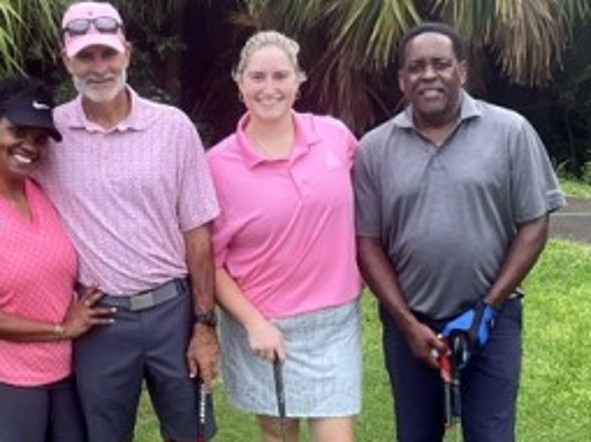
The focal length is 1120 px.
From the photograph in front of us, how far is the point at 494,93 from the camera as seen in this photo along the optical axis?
536 inches

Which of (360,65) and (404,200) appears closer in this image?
(404,200)

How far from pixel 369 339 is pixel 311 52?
17.5 feet

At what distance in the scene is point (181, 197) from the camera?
3.14 metres

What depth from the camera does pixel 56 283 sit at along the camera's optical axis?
3.07 m

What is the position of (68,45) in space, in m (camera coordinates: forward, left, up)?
(3.05, 0.61, 0.47)

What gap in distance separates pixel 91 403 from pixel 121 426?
0.13 m

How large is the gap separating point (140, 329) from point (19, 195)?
0.50 meters

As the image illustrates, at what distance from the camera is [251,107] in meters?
3.22

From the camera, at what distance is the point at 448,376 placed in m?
3.27

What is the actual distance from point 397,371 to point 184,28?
10.6 metres

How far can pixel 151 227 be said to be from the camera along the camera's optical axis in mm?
3113

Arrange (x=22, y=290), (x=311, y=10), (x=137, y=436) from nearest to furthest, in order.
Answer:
1. (x=22, y=290)
2. (x=137, y=436)
3. (x=311, y=10)

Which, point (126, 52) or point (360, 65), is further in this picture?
point (360, 65)

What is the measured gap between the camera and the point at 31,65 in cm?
1140

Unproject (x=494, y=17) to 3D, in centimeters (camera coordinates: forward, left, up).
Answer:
(1022, -175, 178)

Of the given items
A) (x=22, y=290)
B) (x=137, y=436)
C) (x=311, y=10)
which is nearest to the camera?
(x=22, y=290)

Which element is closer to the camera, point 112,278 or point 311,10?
point 112,278

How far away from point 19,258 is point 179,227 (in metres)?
0.46

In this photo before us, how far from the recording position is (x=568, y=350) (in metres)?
6.40

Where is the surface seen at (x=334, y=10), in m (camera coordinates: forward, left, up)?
(10.66, -0.36, 1.93)

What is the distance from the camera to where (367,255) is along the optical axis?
334 cm

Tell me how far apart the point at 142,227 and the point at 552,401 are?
313cm
